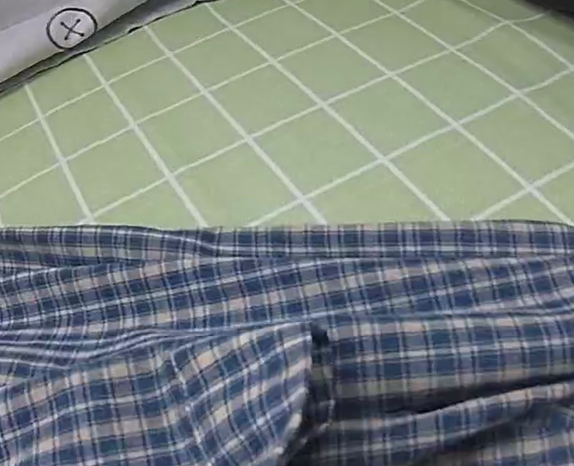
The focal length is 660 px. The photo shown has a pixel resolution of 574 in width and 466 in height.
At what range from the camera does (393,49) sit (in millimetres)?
316

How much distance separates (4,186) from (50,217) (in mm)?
41

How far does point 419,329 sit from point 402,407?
0.022 meters

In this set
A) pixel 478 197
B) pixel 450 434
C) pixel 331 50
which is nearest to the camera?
pixel 450 434

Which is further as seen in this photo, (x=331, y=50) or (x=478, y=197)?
(x=331, y=50)

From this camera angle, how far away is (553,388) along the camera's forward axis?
0.165m

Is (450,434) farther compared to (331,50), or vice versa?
(331,50)

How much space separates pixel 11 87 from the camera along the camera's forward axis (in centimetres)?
35.3

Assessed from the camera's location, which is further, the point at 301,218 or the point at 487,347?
the point at 301,218

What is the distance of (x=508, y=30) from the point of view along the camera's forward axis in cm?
31.5

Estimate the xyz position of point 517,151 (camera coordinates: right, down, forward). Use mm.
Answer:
(94, -35, 258)

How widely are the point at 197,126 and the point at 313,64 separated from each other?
0.216 ft

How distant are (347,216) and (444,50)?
0.389 ft

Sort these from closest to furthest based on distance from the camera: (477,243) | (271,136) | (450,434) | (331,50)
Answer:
(450,434)
(477,243)
(271,136)
(331,50)

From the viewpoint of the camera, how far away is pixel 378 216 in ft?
0.802

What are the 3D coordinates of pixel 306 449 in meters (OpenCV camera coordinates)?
(0.005, 0.051, 0.150)

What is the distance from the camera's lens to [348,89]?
11.78 inches

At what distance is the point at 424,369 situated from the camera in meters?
0.169

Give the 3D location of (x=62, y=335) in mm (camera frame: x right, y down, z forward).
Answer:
(-75, 33, 209)

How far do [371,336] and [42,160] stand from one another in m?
0.198

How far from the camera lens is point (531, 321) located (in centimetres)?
17.3

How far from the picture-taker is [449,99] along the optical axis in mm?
285

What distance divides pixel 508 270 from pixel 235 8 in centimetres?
23.9
